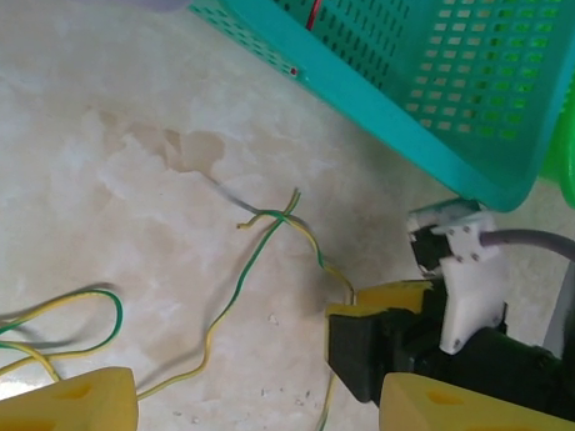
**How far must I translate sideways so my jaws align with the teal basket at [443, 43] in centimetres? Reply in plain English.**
It comes to 13.1 cm right.

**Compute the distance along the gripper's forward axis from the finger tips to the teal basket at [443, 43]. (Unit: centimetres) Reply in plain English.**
Roughly 30.0 cm ahead of the tips.

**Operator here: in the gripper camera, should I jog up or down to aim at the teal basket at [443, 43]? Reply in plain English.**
Up, in its own frame.

